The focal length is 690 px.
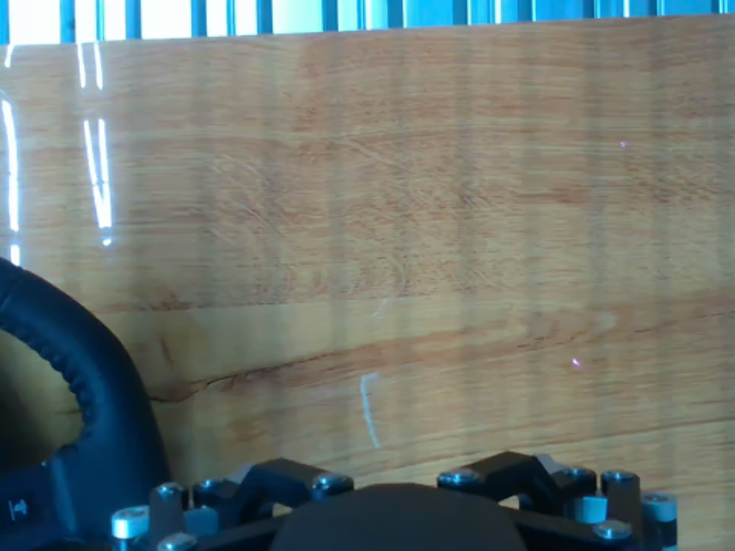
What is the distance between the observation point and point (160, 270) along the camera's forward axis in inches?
16.81

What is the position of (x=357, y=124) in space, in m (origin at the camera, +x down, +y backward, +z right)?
(-0.092, -0.423, -0.006)

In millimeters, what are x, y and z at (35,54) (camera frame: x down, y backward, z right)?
(-133, -429, -199)

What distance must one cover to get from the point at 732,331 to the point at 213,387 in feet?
1.044

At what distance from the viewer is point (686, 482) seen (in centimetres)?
41.6

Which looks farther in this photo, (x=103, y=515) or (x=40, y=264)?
(x=40, y=264)

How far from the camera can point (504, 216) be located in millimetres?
419

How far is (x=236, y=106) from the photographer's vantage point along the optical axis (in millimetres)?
425

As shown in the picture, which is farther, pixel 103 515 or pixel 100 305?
pixel 100 305

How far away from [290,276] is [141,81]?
147 mm

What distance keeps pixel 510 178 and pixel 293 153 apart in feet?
0.439

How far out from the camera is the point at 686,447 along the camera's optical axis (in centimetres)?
41.5

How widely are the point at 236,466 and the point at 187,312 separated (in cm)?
9.7

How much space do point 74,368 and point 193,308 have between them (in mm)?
97

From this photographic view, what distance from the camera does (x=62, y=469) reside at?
0.320 m

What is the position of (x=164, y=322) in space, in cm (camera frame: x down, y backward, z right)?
(2.8, -42.7, -12.2)

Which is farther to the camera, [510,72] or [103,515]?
[510,72]

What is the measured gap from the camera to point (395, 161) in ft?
1.384

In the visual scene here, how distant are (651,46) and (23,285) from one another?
1.221 feet

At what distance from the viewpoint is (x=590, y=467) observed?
1.364ft

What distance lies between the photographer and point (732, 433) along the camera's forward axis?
1.359 ft
